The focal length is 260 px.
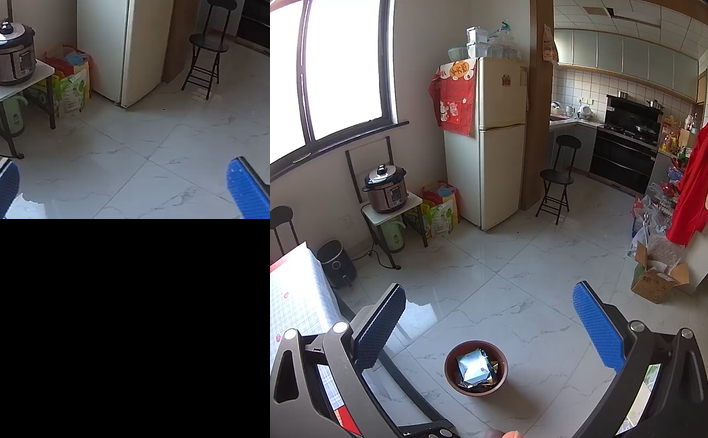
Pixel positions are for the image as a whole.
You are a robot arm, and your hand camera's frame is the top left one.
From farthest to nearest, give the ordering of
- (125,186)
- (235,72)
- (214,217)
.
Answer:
(235,72)
(125,186)
(214,217)

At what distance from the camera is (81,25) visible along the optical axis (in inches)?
65.40

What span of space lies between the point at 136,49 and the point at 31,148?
879mm

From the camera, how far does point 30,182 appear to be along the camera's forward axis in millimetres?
1265

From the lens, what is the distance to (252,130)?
1.75m

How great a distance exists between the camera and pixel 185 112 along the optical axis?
1852mm

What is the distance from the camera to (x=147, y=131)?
1.68 meters

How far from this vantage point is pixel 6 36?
1064 mm

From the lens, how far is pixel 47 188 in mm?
1255

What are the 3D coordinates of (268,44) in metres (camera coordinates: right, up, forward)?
(1.626, 0.761, 2.770)

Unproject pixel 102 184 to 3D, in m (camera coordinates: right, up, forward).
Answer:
(-0.168, -0.398, 1.321)

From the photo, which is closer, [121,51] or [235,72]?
[121,51]

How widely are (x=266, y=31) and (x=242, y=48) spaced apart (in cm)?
37.7

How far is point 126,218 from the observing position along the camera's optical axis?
3.875 ft

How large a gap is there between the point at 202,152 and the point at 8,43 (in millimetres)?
1250

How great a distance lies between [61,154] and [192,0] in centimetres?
146.9

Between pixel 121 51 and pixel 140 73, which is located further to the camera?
pixel 140 73
